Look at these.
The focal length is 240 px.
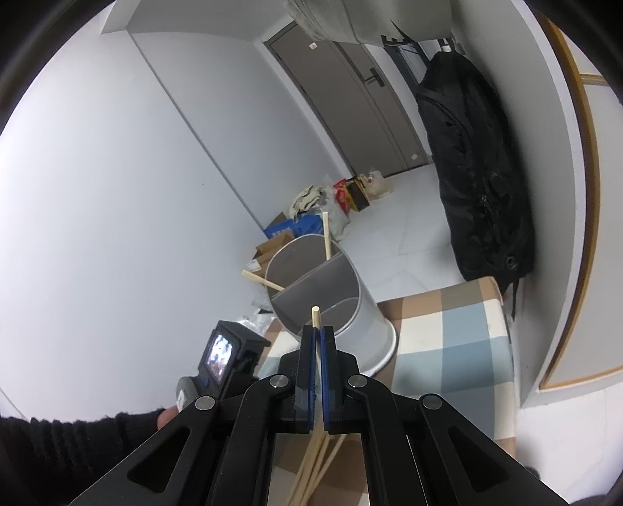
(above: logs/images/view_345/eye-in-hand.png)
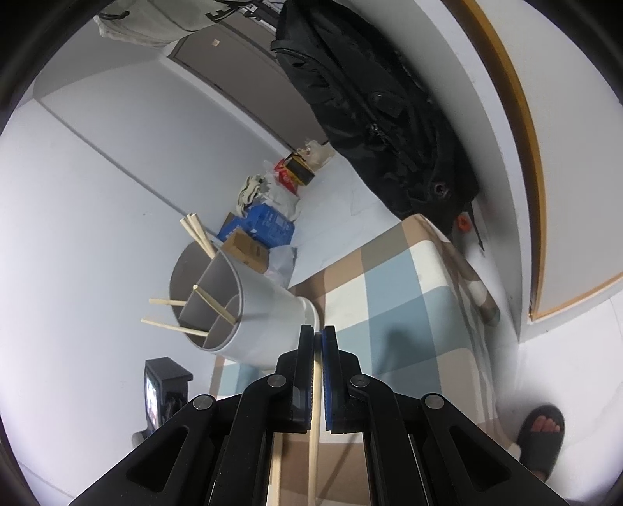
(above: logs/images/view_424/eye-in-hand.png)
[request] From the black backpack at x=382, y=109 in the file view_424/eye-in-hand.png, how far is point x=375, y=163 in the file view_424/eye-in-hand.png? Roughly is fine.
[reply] 0.09 m
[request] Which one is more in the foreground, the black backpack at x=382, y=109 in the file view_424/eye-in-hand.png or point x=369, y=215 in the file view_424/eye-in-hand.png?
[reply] the black backpack at x=382, y=109 in the file view_424/eye-in-hand.png
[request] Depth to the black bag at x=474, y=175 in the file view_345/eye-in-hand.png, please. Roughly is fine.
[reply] 0.27 m
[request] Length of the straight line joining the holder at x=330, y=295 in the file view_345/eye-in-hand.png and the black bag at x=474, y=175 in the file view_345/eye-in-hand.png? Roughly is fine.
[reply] 0.27 m
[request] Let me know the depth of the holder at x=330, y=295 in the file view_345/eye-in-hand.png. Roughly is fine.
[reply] 0.31 m
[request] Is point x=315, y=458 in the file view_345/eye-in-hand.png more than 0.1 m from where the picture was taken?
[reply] yes
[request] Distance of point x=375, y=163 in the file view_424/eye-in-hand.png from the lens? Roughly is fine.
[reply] 0.30 m
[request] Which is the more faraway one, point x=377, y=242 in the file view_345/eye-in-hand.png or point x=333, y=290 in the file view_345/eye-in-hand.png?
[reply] point x=377, y=242 in the file view_345/eye-in-hand.png
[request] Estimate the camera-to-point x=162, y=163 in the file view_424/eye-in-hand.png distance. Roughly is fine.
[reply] 1.25 m
